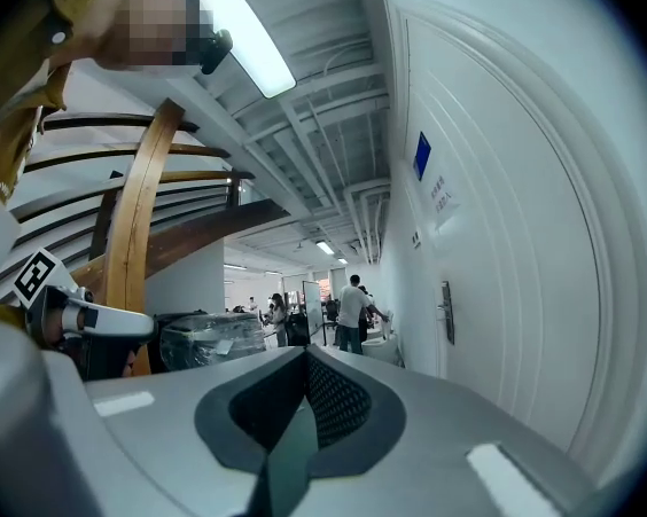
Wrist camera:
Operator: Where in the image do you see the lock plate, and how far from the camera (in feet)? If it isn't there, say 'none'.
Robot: (447, 310), 2.7ft
